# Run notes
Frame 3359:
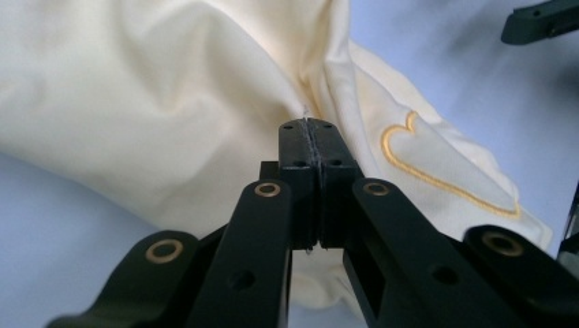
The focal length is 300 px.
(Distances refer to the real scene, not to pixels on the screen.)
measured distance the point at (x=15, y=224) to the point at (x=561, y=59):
45.4cm.
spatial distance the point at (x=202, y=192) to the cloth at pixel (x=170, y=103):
4.7cm.
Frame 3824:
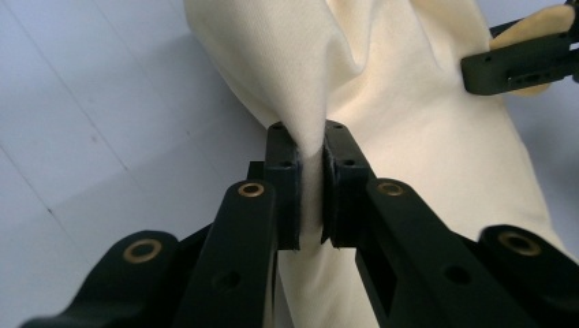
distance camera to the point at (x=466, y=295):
4.8cm.
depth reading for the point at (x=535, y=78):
16.2cm.
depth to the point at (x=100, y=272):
5.4cm.
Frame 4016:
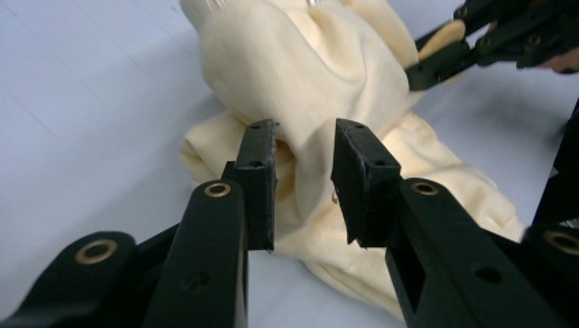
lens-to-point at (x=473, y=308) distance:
4.5cm.
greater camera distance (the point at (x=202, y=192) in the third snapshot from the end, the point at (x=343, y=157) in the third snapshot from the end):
The point at (x=202, y=192) in the third snapshot from the end.
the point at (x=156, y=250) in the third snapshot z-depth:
6.6cm.
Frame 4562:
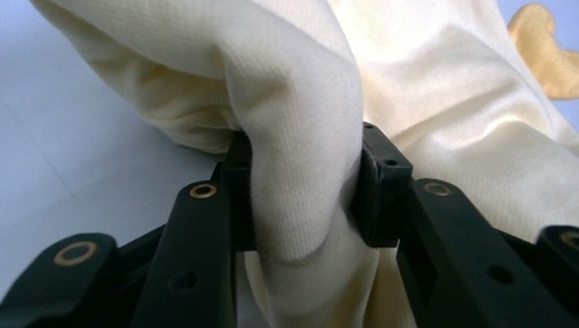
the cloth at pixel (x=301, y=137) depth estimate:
7.2cm.
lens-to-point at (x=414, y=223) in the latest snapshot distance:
7.8cm.
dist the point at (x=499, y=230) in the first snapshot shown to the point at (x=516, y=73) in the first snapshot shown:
28.1cm.
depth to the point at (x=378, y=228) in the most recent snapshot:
8.6cm.
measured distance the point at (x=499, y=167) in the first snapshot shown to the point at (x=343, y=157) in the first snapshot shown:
19.7cm.
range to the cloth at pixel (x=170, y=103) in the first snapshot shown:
14.6cm.
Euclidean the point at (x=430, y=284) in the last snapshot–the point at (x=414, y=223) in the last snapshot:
1.5cm.
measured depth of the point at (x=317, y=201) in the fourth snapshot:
7.6cm.
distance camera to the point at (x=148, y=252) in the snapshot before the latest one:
6.4cm.
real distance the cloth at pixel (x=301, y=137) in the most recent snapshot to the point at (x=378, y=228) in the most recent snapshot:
3.7cm.
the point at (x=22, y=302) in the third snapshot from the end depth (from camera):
11.3cm.
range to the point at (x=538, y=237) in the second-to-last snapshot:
6.4cm.
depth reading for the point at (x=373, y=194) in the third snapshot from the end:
7.3cm.
